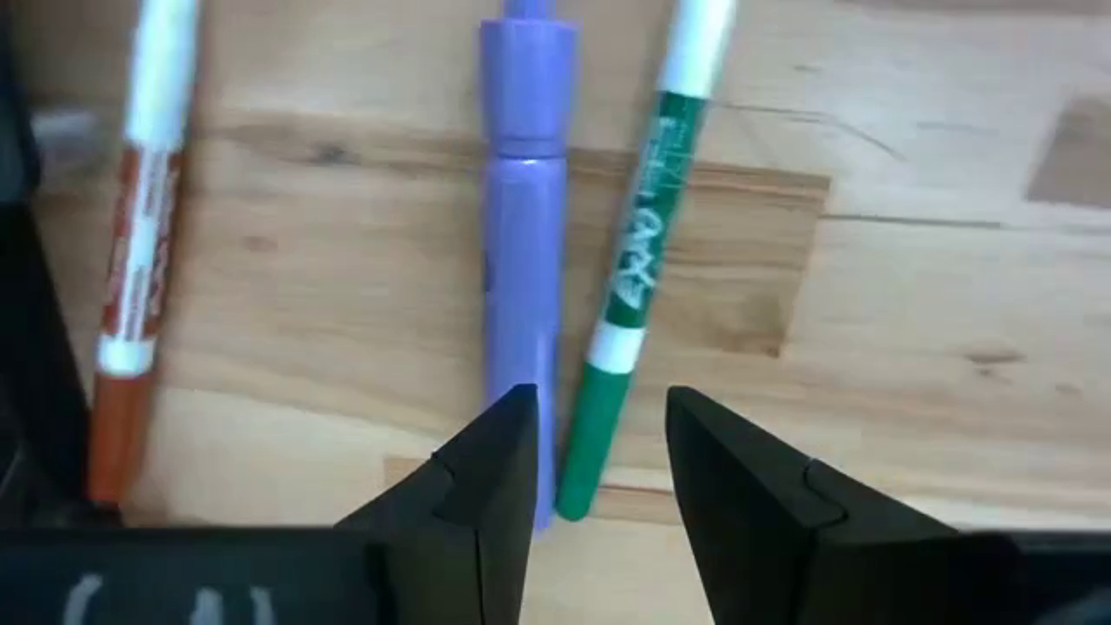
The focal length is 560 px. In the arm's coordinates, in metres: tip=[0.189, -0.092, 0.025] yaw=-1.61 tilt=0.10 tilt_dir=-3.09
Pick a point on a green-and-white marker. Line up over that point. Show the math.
Green-and-white marker: at (637, 271)
Spot straight below the gripper: (603, 365)
Error right in the image ≈ 0.006 m
Error up in the image ≈ 0.022 m
Image right, in the arm's axes = (cos(yaw), sin(yaw)) = (cos(-1.61), sin(-1.61)) = (-0.039, -0.999)
Image up, in the arm's axes = (-sin(yaw), cos(yaw)) = (0.999, -0.039)
Move = error right · image right + error up · image up = 0.006 · (-0.039, -0.999) + 0.022 · (0.999, -0.039) = (0.022, -0.007) m
Goal = tip + move = (0.189, -0.092) + (0.022, -0.007) = (0.211, -0.099) m
Length of the move = √(0.022² + (-0.007)²) = 0.023 m
Lined up to begin with (within 0.02 m)? 0.023 ≥ 0.02, so no
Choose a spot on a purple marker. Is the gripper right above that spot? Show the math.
Purple marker: at (526, 40)
Spot straight below the gripper: (603, 365)
Error right in the image ≈ -0.016 m
Error up in the image ≈ 0.066 m
Image right, in the arm's axes = (cos(yaw), sin(yaw)) = (cos(-1.61), sin(-1.61)) = (-0.039, -0.999)
Image up, in the arm's axes = (-sin(yaw), cos(yaw)) = (0.999, -0.039)
Move = error right · image right + error up · image up = -0.016 · (-0.039, -0.999) + 0.066 · (0.999, -0.039) = (0.067, 0.013) m
Goal = tip + move = (0.189, -0.092) + (0.067, 0.013) = (0.256, -0.079) m
Length of the move = √(0.067² + 0.013²) = 0.068 m
Lined up (within 0.02 m)? 0.068 ≥ 0.02, so no
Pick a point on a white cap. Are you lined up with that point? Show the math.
White cap: at (700, 51)
Spot straight below the gripper: (603, 365)
Error right in the image ≈ 0.015 m
Error up in the image ≈ 0.065 m
Image right, in the arm's axes = (cos(yaw), sin(yaw)) = (cos(-1.61), sin(-1.61)) = (-0.039, -0.999)
Image up, in the arm's axes = (-sin(yaw), cos(yaw)) = (0.999, -0.039)
Move = error right · image right + error up · image up = 0.015 · (-0.039, -0.999) + 0.065 · (0.999, -0.039) = (0.064, -0.018) m
Goal = tip + move = (0.189, -0.092) + (0.064, -0.018) = (0.253, -0.110) m
Length of the move = √(0.064² + (-0.018)²) = 0.066 m
Lined up (within 0.02 m)? 0.066 ≥ 0.02, so no
